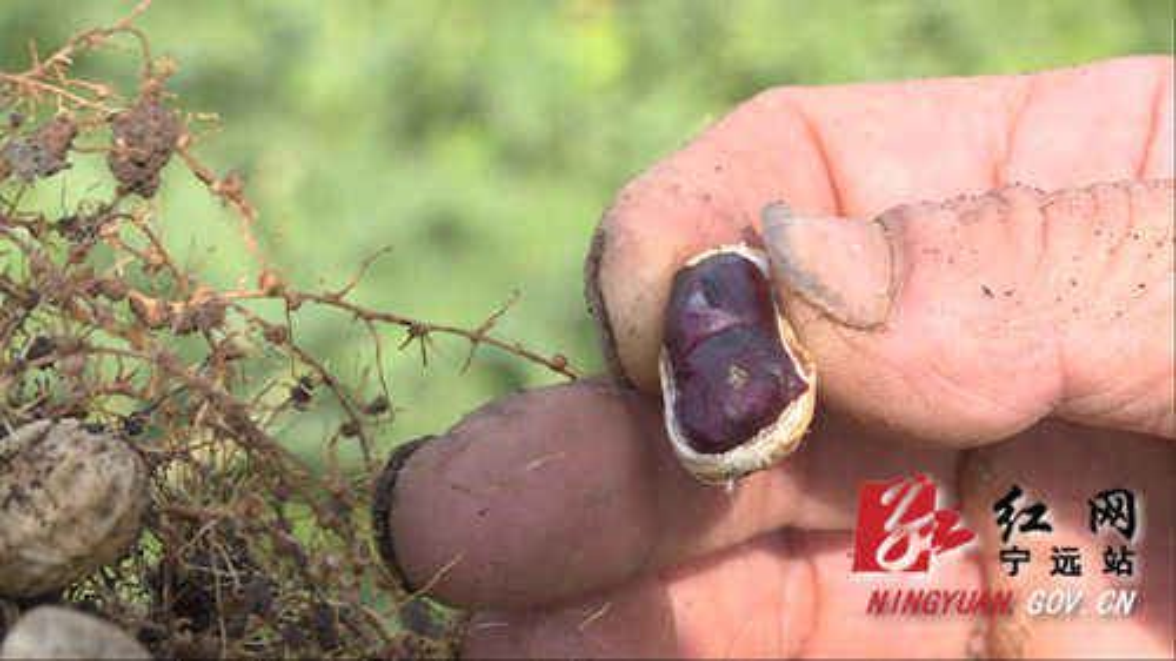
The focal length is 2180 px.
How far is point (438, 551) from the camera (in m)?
0.206
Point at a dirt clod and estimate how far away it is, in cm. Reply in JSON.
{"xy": [144, 144], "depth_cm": 20.0}
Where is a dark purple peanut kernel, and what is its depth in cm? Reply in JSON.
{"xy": [732, 389], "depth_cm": 18.7}
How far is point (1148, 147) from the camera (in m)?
0.238
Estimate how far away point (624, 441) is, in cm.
21.2
